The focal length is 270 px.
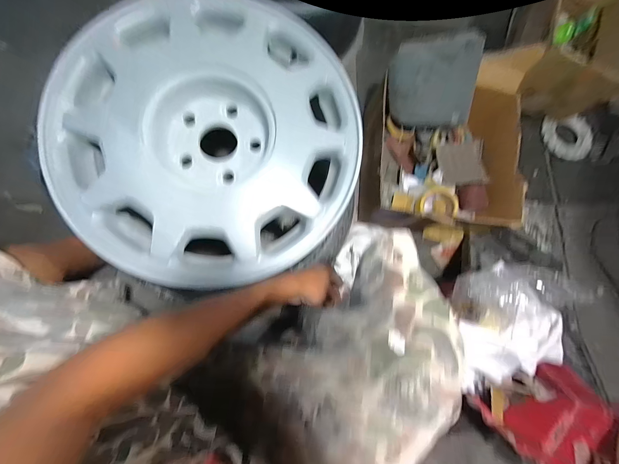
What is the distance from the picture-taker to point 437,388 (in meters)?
0.193

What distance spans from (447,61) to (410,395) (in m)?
0.679

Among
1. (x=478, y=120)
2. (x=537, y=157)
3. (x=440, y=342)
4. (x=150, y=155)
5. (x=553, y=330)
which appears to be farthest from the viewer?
(x=537, y=157)

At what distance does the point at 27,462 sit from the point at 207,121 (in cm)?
40.8

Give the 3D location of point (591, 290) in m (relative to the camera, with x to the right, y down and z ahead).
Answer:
(0.833, 0.172, 0.794)

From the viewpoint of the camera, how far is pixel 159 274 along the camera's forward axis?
357mm

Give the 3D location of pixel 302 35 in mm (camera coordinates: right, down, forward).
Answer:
(-11, -301, 412)

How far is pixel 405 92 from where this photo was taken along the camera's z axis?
653 mm

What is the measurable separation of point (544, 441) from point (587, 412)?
0.370ft

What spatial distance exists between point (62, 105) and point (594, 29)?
4.569 ft

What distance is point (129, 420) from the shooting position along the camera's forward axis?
0.303m

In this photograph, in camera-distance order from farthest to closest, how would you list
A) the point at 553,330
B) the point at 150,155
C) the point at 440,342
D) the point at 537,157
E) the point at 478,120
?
the point at 537,157, the point at 478,120, the point at 553,330, the point at 150,155, the point at 440,342

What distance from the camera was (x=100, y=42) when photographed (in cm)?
37.5

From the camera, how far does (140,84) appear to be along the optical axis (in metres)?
0.376

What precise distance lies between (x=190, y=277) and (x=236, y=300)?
0.102m

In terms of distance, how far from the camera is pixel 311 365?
0.797 feet

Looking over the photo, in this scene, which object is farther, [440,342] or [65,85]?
[65,85]

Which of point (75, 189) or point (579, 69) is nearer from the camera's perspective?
point (75, 189)

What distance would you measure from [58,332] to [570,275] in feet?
3.826

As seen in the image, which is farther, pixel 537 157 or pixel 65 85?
pixel 537 157

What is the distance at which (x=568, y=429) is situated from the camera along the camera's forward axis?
0.590 m

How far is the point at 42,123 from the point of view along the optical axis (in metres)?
0.353

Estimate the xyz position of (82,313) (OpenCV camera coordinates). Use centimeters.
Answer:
(-29.0, 10.5, 34.5)
